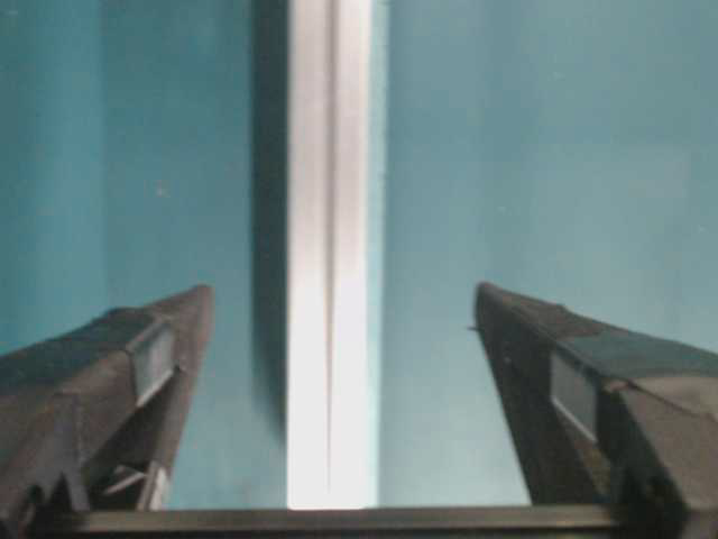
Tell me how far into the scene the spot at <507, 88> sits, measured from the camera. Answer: I'd say 32.8 cm.
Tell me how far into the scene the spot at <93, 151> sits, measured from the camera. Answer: I'd say 32.8 cm.
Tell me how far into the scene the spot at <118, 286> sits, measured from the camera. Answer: I'd say 33.3 cm.
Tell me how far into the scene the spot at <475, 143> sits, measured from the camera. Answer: I'd say 33.0 cm.
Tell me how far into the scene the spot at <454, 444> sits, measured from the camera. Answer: I'd say 34.4 cm.
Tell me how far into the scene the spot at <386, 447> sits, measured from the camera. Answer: I'd say 34.5 cm.
